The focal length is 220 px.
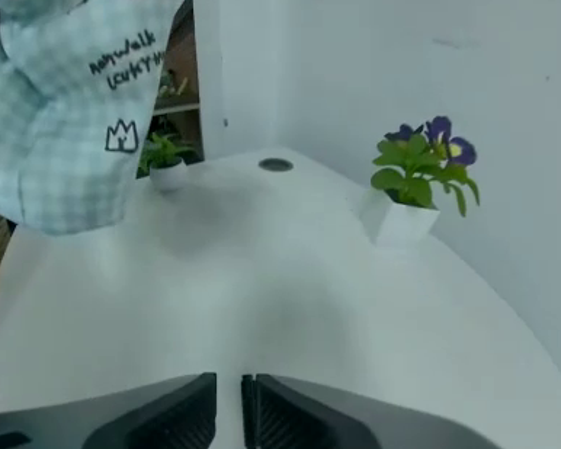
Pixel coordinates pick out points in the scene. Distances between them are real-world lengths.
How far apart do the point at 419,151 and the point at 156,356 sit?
1.017 feet

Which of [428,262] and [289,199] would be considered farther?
[289,199]

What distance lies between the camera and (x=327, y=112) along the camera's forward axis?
62.6 cm

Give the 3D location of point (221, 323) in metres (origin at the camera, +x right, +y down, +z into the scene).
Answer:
(-0.049, 0.085, 0.170)

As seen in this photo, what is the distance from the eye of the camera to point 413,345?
173 millimetres

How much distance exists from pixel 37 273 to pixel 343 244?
404 millimetres

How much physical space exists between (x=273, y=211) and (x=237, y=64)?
0.698m

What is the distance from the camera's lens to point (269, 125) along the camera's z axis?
0.895 m

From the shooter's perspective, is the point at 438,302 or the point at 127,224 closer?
the point at 438,302

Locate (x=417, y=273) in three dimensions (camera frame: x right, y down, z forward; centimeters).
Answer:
(16.6, 5.3, 24.7)

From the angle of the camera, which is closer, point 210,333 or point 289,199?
point 210,333

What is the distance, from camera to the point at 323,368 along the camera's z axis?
15.0 cm

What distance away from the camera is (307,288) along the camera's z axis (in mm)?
212

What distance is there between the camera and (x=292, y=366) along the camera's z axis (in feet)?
0.487

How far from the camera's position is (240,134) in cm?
87.3

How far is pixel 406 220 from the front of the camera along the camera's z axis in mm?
242

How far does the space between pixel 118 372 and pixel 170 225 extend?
0.632ft
